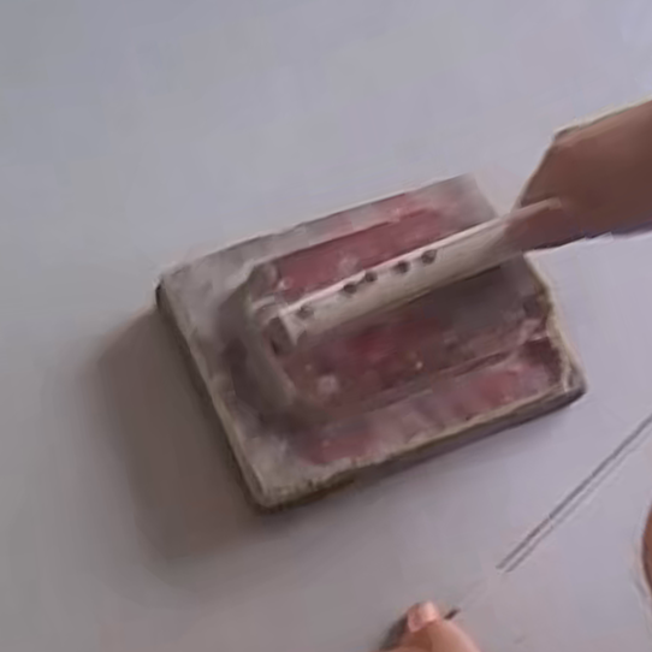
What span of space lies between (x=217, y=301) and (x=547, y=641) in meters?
0.258

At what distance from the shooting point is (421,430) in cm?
53.9

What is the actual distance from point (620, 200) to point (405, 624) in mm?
262

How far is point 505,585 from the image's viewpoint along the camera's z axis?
54.6 cm

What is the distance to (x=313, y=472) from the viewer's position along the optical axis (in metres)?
0.515

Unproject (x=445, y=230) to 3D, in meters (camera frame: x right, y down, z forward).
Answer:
(0.073, -0.059, 0.583)

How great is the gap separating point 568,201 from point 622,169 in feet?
0.111

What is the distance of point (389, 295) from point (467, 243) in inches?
2.19

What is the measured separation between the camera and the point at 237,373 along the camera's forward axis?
0.526m

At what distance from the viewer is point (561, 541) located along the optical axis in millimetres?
556

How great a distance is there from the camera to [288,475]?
20.15 inches

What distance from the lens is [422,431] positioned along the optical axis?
21.23 inches

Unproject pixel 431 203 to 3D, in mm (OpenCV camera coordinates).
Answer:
(65, -77, 594)

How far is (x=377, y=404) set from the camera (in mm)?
527

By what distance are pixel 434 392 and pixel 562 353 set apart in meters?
0.085

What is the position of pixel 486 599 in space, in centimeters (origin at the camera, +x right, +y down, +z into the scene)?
(8.8, 15.1, 54.3)

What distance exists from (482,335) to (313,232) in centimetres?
11.7

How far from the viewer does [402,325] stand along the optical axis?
55.2 centimetres
